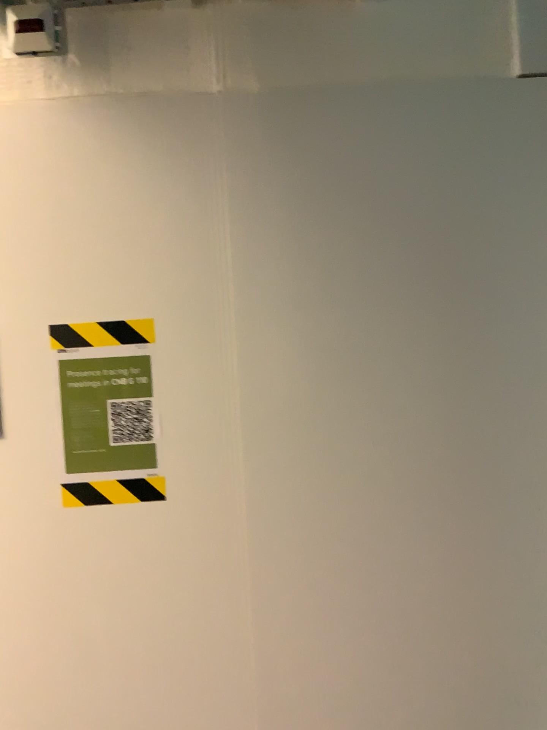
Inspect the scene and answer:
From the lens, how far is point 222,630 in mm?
1240

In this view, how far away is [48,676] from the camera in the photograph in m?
1.25

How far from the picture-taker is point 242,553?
1235 mm

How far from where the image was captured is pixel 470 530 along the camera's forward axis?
1.23 metres

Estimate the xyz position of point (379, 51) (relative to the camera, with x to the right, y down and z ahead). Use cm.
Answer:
(21, -61, 121)

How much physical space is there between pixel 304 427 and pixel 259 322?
0.76 feet

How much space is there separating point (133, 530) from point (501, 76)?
117 centimetres

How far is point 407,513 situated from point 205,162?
81 centimetres

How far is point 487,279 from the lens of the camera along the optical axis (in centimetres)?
121

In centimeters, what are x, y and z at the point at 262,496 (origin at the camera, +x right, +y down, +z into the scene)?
(-2, 28, 123)

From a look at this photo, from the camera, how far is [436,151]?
1.20 m

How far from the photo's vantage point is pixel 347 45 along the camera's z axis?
3.97 ft

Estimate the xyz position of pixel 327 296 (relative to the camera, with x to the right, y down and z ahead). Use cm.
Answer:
(11, -12, 122)

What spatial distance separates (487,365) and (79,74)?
1008 millimetres

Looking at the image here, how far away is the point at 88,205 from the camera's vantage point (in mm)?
1209

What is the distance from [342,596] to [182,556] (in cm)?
33

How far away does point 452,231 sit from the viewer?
1.20 m

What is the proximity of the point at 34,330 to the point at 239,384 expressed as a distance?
43 cm
